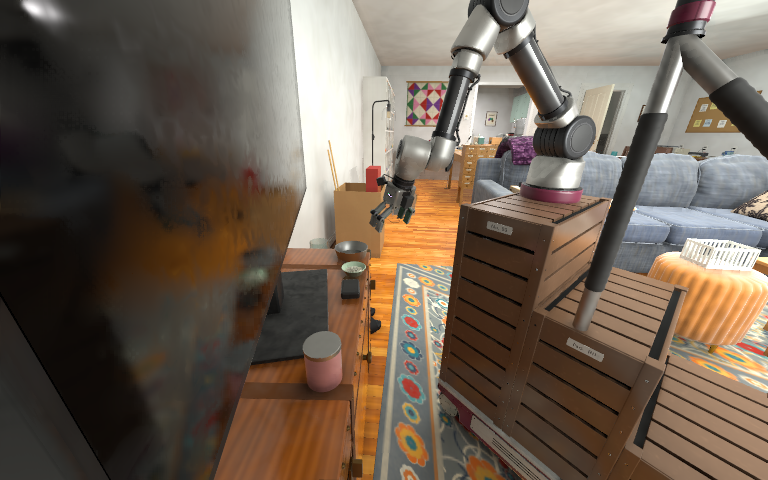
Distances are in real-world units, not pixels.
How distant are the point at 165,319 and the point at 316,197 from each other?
212.5cm

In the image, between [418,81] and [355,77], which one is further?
[418,81]

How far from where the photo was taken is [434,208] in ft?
13.528

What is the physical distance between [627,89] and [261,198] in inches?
319.07

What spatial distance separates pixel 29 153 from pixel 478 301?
2.886 ft

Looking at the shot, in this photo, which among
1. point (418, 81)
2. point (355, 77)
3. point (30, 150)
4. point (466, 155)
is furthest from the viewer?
point (418, 81)

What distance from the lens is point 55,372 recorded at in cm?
9.6

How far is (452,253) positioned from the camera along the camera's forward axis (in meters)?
2.576

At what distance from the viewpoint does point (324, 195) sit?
241.3cm

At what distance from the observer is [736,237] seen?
1934 millimetres

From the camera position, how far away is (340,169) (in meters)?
2.923

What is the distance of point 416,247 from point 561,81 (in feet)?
18.905

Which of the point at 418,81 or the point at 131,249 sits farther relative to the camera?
the point at 418,81

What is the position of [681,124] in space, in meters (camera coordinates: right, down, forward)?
(6.271, -2.435, 5.682)

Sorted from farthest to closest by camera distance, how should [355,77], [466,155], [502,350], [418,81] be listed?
[418,81]
[466,155]
[355,77]
[502,350]

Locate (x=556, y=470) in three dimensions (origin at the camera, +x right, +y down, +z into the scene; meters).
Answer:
(0.485, 0.648, 0.758)

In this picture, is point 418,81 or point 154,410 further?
point 418,81

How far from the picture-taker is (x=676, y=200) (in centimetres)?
242.1

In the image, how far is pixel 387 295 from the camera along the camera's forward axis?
1.889 m

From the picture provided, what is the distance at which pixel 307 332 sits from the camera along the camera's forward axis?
0.685m

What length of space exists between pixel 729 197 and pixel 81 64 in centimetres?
389.4

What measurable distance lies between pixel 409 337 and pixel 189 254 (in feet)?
4.713

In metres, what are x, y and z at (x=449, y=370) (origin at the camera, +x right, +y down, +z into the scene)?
(0.245, 0.489, 1.010)
